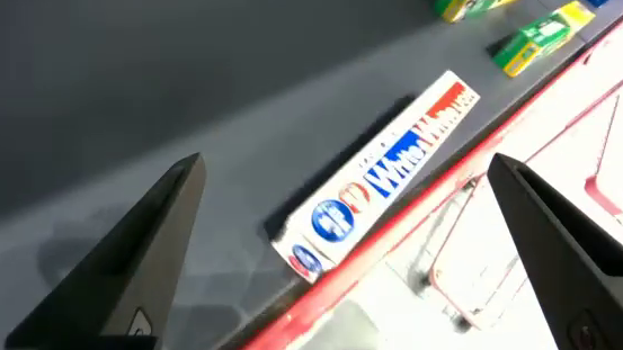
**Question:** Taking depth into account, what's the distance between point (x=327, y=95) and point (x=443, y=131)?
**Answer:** 10.3 cm

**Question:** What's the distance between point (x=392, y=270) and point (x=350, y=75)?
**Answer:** 110.1 cm

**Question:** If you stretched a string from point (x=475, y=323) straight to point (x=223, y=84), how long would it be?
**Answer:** 132.8 cm

